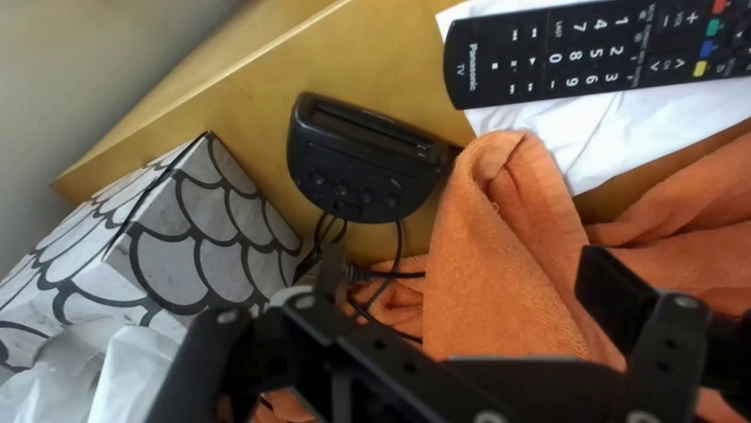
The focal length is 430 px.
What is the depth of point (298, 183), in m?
0.266
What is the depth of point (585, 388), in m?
0.086
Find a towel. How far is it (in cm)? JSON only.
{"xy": [499, 282], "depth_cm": 26.6}
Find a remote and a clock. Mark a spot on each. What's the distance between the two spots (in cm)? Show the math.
Remote: at (598, 53), depth ≈ 23.2 cm
Clock: at (366, 155), depth ≈ 24.9 cm
Gap in the image plane ≈ 13.6 cm
Depth gap = 24.9 - 23.2 = 1.7 cm
Distance = sqrt(gap in the image plane^2 + depth gap^2) = sqrt(13.6^2 + 1.7^2) = 13.7 cm
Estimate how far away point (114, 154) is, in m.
0.305
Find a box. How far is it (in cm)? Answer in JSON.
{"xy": [194, 246], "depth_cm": 23.6}
